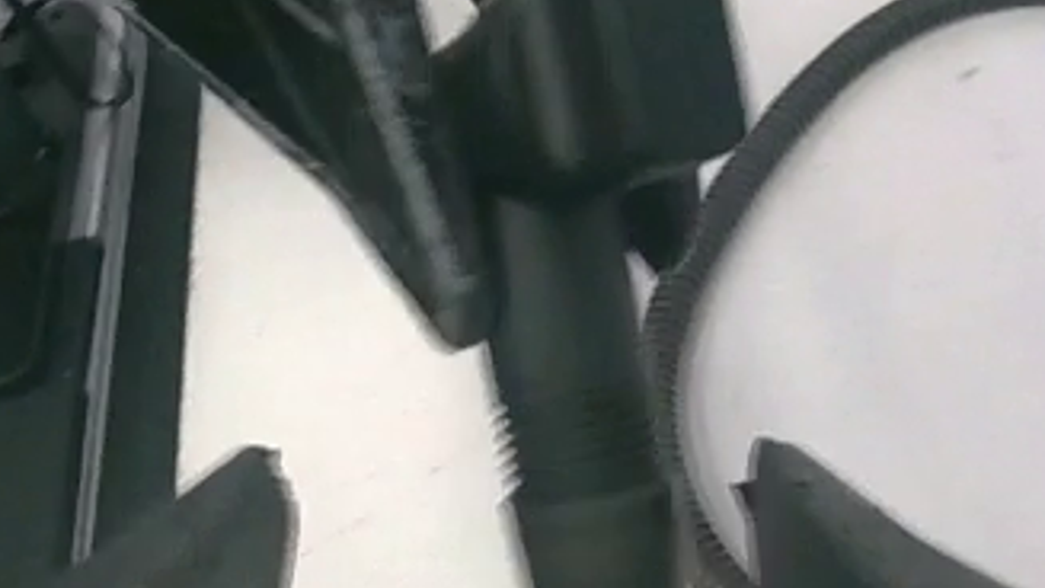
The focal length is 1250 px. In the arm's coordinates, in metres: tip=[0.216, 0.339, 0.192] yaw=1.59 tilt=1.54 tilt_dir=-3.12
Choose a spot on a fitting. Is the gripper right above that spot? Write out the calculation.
Fitting: pixel (611, 62)
Going straight down, the gripper lands at: (522, 477)
Gap right in the image ≈ 0.019 m
Gap up in the image ≈ 0.017 m
Image right, in the arm's axes = (cos(yaw), sin(yaw)) = (cos(1.59), sin(1.59)) = (-0.019, 1.000)
Image up, in the arm's axes = (-sin(yaw), cos(yaw)) = (-1.000, -0.019)
Move = gap right × image right + gap up × image up = 0.019 × (-0.019, 1.000) + 0.017 × (-1.000, -0.019) = (-0.017, 0.019) m
New position = tip + move = (0.216, 0.339) + (-0.017, 0.019) = (0.199, 0.358) m
Distance to move = √((-0.017)² + 0.019²) = 0.025 m
Lined up (within 0.02 m)? 0.025 ≥ 0.02, so no
